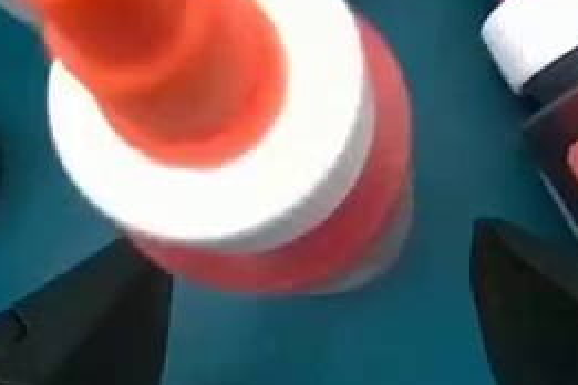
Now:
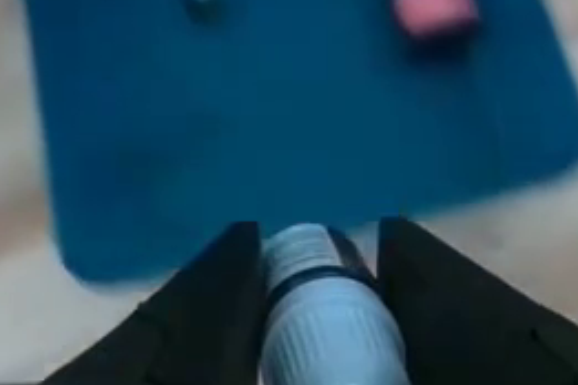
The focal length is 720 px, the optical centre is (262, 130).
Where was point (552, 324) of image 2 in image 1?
on the gripper
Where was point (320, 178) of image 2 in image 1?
out of view
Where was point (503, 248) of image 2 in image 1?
out of view
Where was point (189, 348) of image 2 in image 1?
on the gripper
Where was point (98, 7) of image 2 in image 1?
out of view
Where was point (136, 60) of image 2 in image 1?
out of view
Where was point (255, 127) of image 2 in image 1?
out of view
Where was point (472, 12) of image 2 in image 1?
out of view
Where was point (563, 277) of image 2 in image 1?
out of view
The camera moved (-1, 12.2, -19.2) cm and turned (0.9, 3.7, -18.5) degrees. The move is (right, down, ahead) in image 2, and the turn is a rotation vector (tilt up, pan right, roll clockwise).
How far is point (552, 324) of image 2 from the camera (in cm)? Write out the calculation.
In image 1: it moves with the camera, so can't triangulate
Estimated depth ~ 7.1 cm
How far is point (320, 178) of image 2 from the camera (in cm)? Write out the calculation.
In image 1: out of view, so can't triangulate
Estimated depth ~ 31.1 cm
